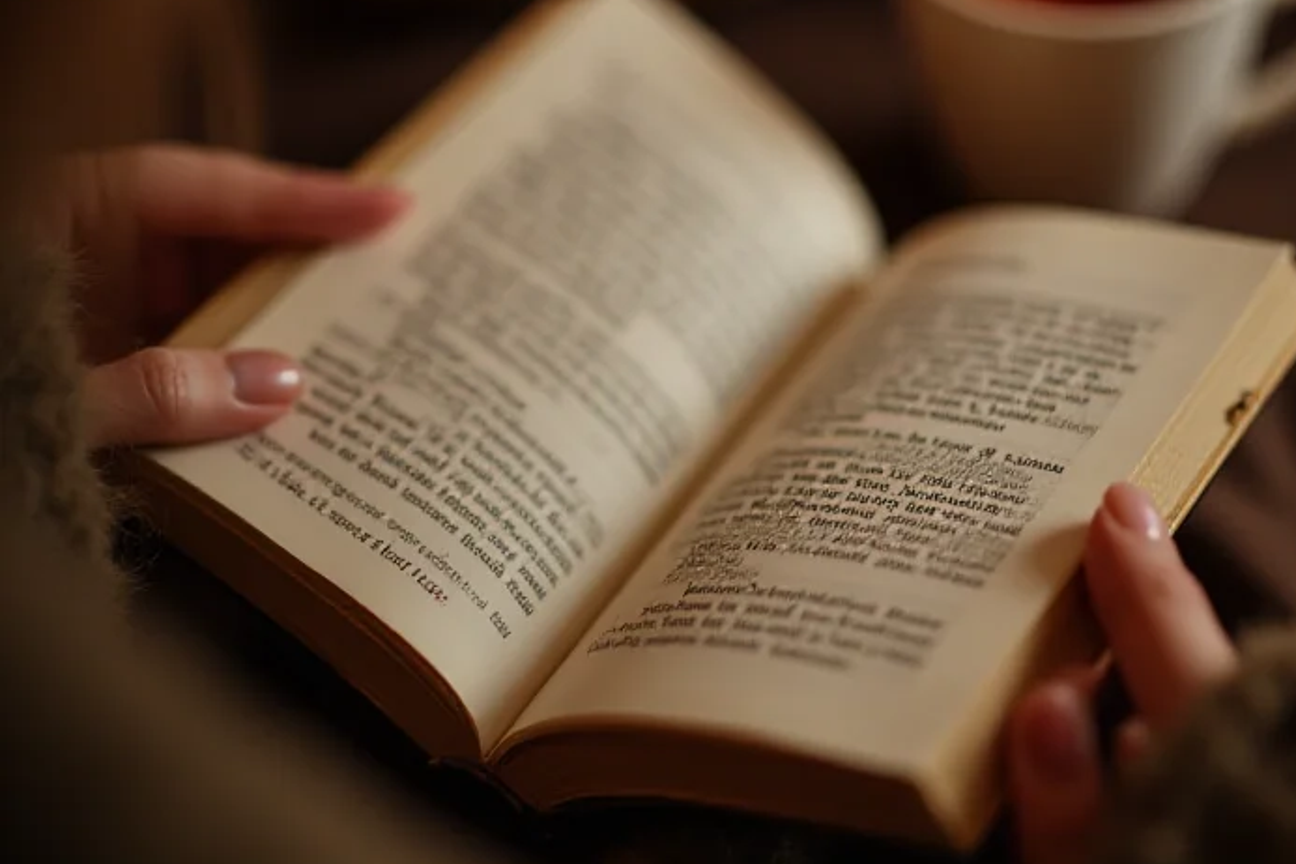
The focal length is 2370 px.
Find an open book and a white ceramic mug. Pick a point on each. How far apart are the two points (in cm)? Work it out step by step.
Open book: at (704, 438), depth ≈ 44.8 cm
White ceramic mug: at (1124, 55), depth ≈ 48.3 cm
Offset across the image ≈ 11.4 cm
Depth offset = 48.3 − 44.8 = 3.5 cm
Straight-line distance = √(offset across the image² + depth offset²) = √(11.4² + 3.5²) = 11.9 cm
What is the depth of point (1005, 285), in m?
0.452
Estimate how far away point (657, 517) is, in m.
0.435
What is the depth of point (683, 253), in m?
0.473
